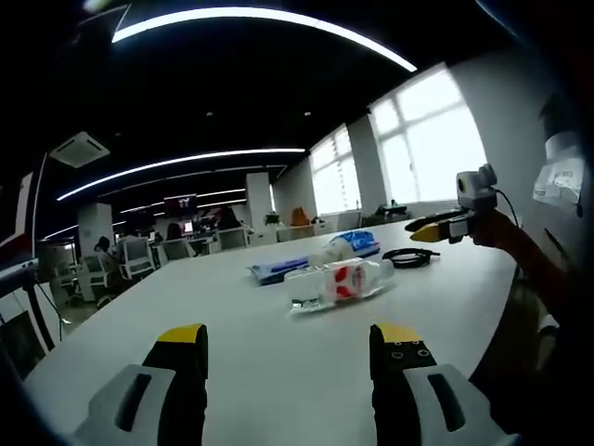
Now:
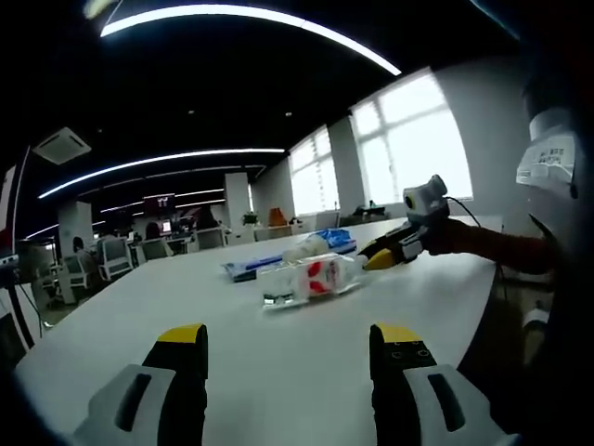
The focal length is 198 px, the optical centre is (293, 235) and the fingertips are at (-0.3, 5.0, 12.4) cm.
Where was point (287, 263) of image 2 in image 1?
[315, 268]
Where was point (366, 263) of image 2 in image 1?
[390, 267]
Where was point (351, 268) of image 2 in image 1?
[376, 272]
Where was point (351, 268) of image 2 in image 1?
[376, 273]
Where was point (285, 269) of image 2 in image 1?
[313, 274]
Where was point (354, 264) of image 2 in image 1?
[379, 269]
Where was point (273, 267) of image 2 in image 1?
[301, 271]
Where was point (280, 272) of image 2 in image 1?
[308, 277]
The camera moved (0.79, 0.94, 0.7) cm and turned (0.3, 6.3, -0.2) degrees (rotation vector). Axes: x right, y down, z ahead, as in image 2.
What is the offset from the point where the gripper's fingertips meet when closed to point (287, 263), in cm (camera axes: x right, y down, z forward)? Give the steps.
In image 1: (315, 268)
Lens distortion: small
Corrected for the turn = (315, 268) rotated by (-0.3, -6.3, 0.2) degrees = (293, 269)
Disparity in x = 293 − 287 = 6 px, too small to triangulate
Estimated depth ≈ 28.3 cm
Right of the camera = (x − centre x) × depth / focal length = (287 − 293) × 28.3 / 198 = -0.9 cm
Down from the camera = (y − centre y) × depth / focal length = (263 − 235) × 28.3 / 198 = 4.0 cm
Offset = (right, down, depth) − fingertips = (-0.9, 4.0, 28.3) − (-0.3, 5.0, 12.4) = (-0.6, -1.0, 15.9) cm
Between the fingers? no
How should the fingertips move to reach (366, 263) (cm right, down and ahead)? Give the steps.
In image 1: (390, 267)
Lens distortion: small
Corrected for the turn = (390, 267) rotated by (-0.3, -6.3, 0.2) degrees = (364, 267)
Disparity in y = 267 − 263 = 4 px, too small to triangulate
Estimated depth ≈ 29.6 cm
Right of the camera ≈ 11.5 cm
Down from the camera ≈ 4.5 cm
Offset = (right, down, depth) − fingertips = (11.5, 4.5, 29.6) − (-0.3, 5.0, 12.4) = (11.8, -0.5, 17.2) cm
Between the fingers? no
